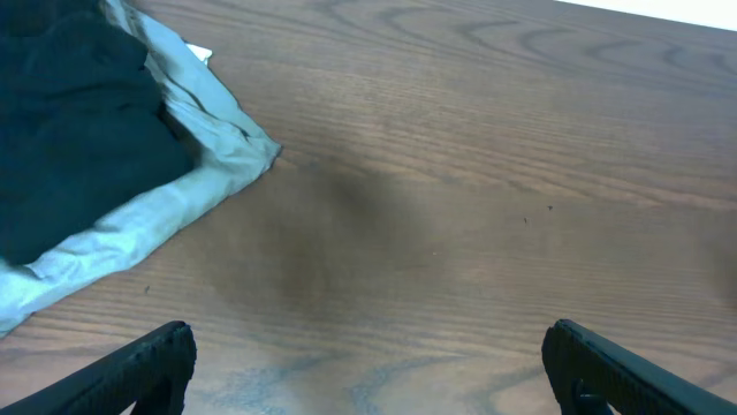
Question: How far past the fingertips, in the pointing direction, is the white cloth located at [100, 251]?
(A) 189 millimeters
(B) 289 millimeters
(C) 441 millimeters
Answer: A

Question: Where does the black garment located at [90, 149] sit, left or right, with respect to the gripper?
(A) right
(B) left
Answer: B

Question: Along the tool's pointing axis, how far past the tip is the black garment located at [90, 149]?
(A) 209 millimeters
(B) 418 millimeters
(C) 838 millimeters
Answer: A

Question: So is the white cloth located at [100, 251] left of the fingers, or right of them?
(A) left
(B) right
Answer: A

